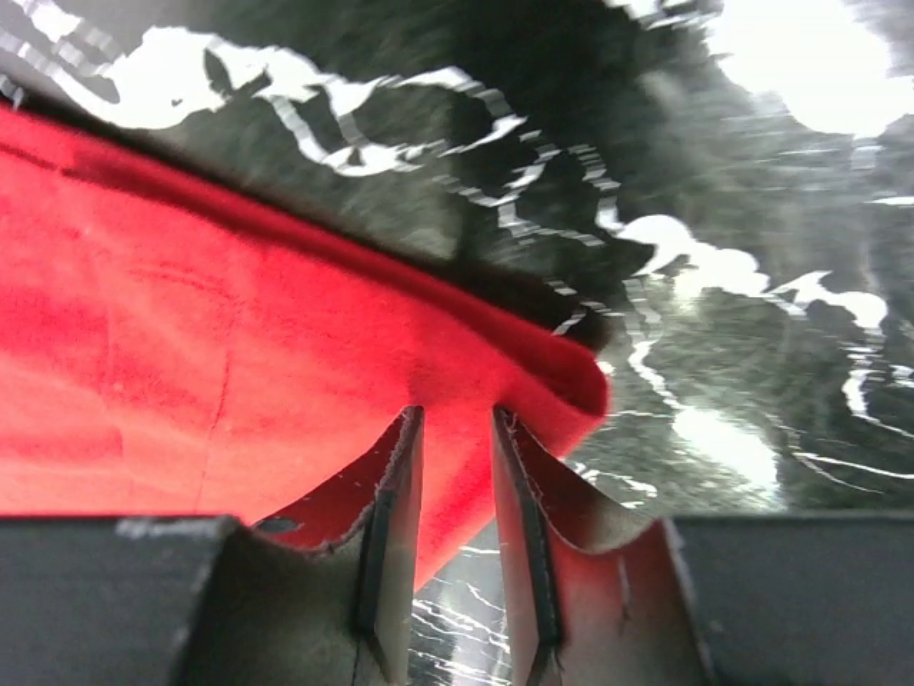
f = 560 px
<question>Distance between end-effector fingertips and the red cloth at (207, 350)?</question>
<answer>approx. 7 centimetres</answer>
